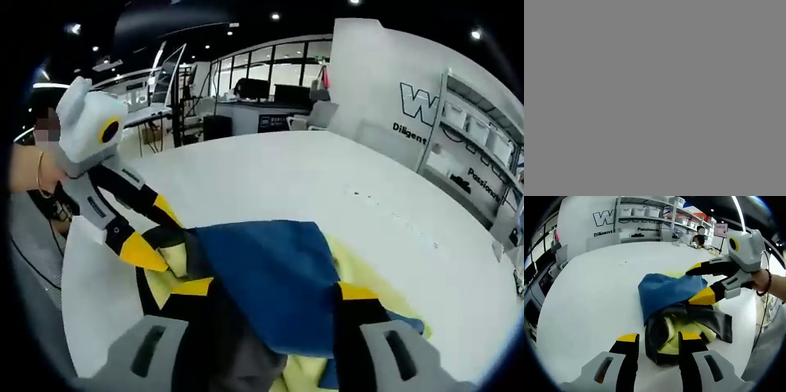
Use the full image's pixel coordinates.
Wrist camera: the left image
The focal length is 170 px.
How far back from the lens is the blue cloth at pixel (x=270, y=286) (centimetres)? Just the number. 13.0
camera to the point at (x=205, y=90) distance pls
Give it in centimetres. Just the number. 464.1
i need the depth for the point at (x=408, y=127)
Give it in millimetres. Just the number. 1589
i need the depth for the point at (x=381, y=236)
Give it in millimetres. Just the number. 247
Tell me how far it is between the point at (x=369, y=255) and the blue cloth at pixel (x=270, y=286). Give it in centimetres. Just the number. 16.4
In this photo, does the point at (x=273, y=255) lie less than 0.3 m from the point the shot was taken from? Yes.
